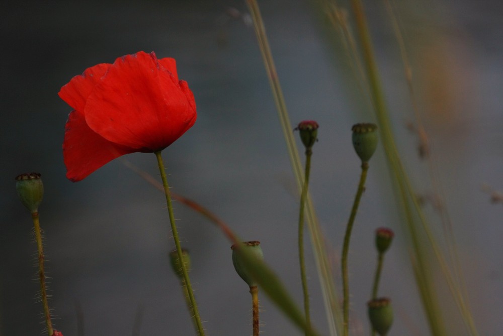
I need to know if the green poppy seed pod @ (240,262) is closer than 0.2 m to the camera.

no

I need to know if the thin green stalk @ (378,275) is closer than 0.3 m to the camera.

no

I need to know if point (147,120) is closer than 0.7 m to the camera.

yes

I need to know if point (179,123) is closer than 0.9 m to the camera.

yes

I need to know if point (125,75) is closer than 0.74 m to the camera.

yes

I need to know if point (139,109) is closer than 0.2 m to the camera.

no

